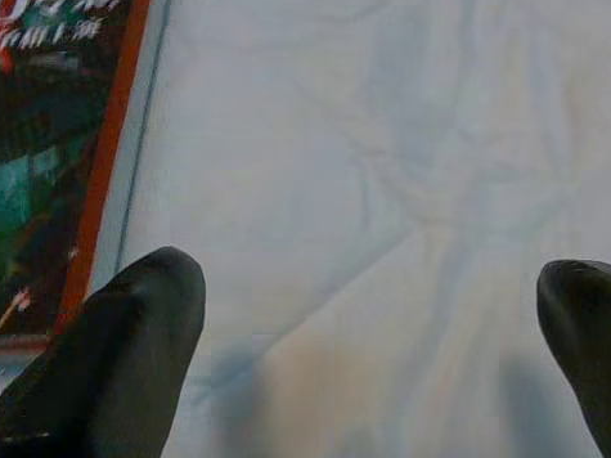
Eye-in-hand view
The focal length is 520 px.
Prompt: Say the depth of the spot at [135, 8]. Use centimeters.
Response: The spot at [135, 8] lies at roughly 19.8 centimetres from the camera.

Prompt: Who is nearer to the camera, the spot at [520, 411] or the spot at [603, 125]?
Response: Comparing the spot at [520, 411] with the spot at [603, 125], the nearer to the camera is the spot at [520, 411].

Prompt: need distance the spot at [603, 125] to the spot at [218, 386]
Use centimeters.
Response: The distance of the spot at [603, 125] from the spot at [218, 386] is about 14.6 centimetres.

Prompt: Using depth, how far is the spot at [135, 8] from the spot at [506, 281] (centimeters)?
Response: Measured in 3D, the distance from the spot at [135, 8] to the spot at [506, 281] is 16.4 centimetres.

